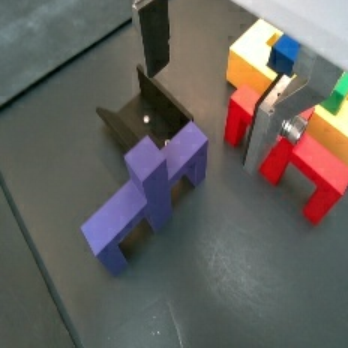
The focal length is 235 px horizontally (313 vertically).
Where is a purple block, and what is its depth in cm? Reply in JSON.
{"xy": [147, 192], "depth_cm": 23.8}
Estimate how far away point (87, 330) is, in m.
0.26
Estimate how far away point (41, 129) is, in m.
0.38
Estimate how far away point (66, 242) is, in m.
0.30
